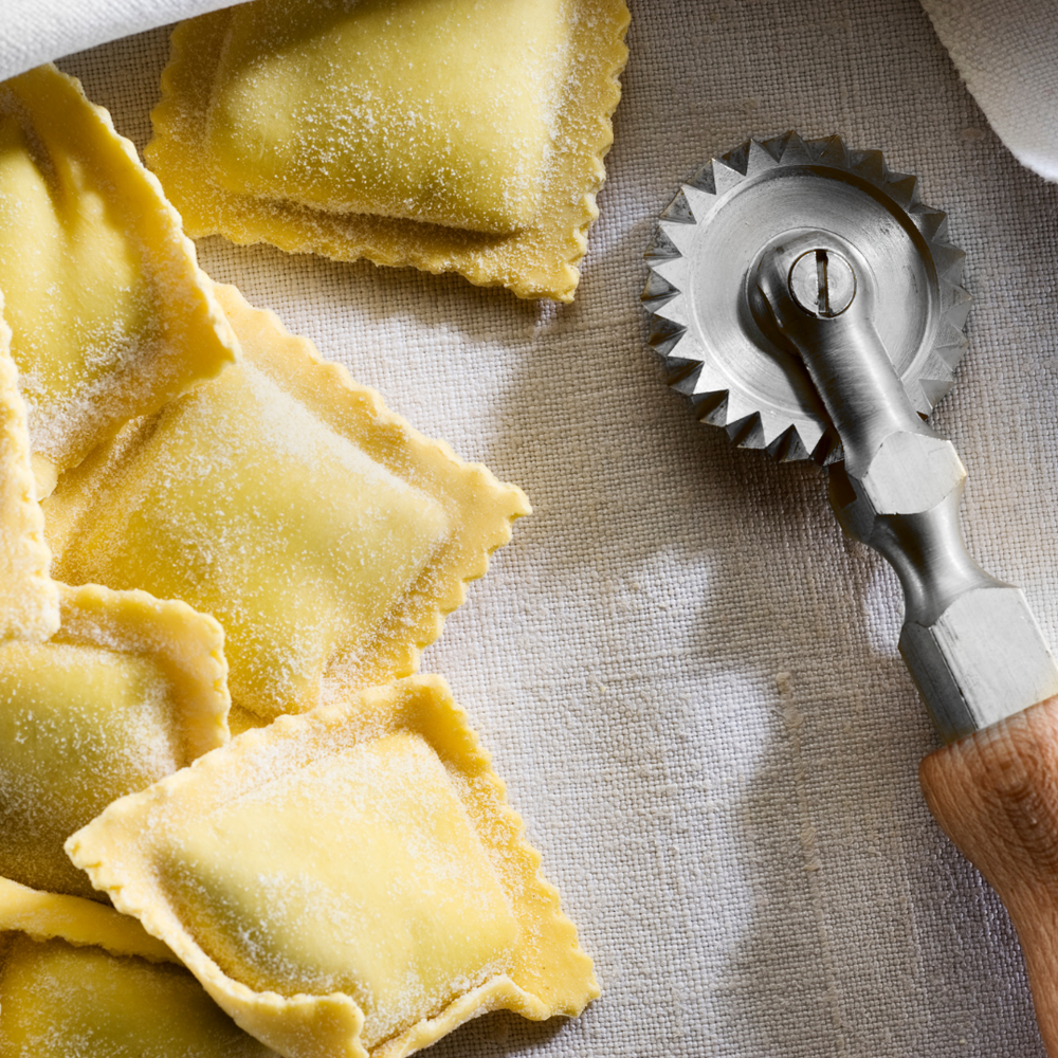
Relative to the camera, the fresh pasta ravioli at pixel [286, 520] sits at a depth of twenty centimetres.
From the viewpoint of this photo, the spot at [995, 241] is twenty-one centimetres away.
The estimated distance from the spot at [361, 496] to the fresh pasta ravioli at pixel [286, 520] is one centimetre.
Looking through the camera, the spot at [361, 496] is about twenty centimetres away.
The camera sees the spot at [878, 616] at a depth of twenty-one centimetres.
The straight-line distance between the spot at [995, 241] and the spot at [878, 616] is five centimetres.
